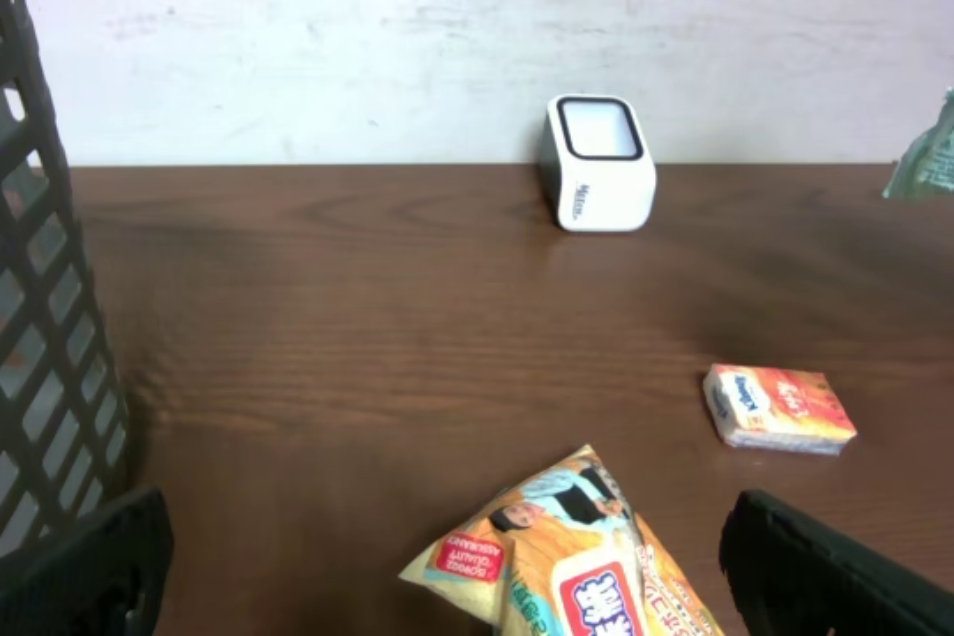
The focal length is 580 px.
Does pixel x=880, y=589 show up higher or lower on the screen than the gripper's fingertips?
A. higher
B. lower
B. lower
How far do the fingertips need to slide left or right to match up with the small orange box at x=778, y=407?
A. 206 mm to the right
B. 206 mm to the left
A. 206 mm to the right
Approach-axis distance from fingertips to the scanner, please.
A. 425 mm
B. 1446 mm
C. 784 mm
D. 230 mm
A. 425 mm
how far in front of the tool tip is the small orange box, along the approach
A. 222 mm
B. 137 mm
A. 222 mm
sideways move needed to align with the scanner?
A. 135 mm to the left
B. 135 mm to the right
B. 135 mm to the right
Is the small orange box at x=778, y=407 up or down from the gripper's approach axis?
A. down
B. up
A. down
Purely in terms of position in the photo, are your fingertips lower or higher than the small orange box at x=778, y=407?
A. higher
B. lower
B. lower
